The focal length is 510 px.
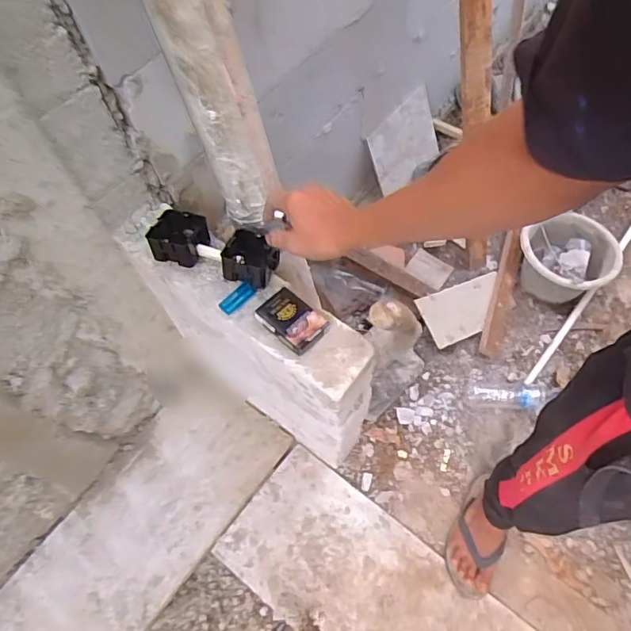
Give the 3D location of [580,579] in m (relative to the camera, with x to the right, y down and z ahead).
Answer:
(0.565, 0.564, 1.093)

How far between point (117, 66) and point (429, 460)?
1.026 meters

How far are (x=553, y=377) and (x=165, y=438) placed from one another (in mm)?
969

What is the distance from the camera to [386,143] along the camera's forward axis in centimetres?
139.0

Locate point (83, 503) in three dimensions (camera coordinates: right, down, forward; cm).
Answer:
(-51.0, 41.4, 112.7)

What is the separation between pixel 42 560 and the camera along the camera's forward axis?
1.092m

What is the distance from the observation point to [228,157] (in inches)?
26.26

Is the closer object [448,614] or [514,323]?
[448,614]

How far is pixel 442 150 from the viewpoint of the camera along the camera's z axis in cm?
155.5

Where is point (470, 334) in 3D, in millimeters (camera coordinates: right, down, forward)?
(404, 51, 1338)

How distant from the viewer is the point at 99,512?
1.109m

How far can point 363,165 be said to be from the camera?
139.6cm

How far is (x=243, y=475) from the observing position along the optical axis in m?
1.152

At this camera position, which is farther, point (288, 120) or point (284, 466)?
point (284, 466)

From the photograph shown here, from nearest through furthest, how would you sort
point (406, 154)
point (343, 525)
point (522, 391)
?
point (343, 525), point (522, 391), point (406, 154)

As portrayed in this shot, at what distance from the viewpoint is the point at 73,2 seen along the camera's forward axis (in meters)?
0.564

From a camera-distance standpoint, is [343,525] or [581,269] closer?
[343,525]

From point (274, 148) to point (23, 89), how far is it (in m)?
0.577

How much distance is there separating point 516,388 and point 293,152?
791 millimetres

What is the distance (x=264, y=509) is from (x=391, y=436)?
34.7 cm

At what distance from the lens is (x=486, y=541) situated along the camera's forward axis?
1.084m

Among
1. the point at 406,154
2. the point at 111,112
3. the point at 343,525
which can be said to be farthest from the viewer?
the point at 406,154

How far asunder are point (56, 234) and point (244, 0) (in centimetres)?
43.1
